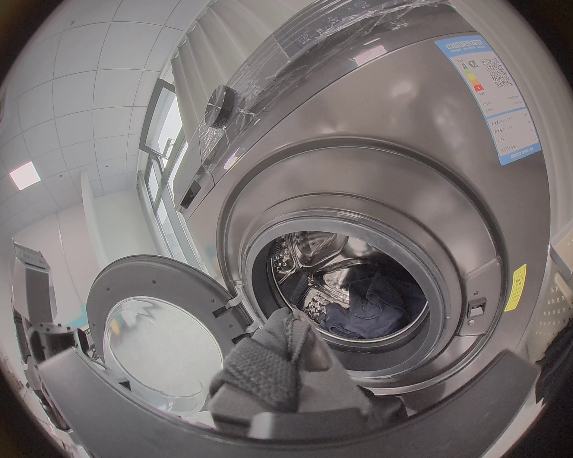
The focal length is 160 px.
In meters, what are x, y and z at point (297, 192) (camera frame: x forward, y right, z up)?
(0.170, 0.012, 0.041)

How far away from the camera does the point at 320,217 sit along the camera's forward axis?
0.516 feet

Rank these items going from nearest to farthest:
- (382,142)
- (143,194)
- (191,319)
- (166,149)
(382,142)
(191,319)
(166,149)
(143,194)

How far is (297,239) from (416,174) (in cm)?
48.5

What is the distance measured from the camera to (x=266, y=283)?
32.1 cm

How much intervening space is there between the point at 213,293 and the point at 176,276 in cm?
8.2

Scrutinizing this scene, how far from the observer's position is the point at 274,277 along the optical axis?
0.349 m

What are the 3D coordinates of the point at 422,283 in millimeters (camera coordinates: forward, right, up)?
(115, 130, -52)

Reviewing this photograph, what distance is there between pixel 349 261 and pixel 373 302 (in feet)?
0.522

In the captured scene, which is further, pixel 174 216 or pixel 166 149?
pixel 174 216

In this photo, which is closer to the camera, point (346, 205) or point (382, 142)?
point (382, 142)

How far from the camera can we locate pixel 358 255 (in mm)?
443

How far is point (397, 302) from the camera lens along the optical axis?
30.1cm

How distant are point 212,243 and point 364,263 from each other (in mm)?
423

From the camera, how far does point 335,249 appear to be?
1.564 feet

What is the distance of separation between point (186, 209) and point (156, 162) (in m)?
2.986

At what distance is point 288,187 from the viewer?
174mm

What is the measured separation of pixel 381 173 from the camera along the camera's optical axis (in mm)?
115

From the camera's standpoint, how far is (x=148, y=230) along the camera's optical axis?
2.804 m

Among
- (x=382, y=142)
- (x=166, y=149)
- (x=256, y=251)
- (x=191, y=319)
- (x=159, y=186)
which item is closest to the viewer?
(x=382, y=142)

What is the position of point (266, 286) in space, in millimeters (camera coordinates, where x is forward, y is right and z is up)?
(321, -43, -122)

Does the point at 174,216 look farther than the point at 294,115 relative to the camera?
Yes

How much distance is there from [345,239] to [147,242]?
156.88 inches
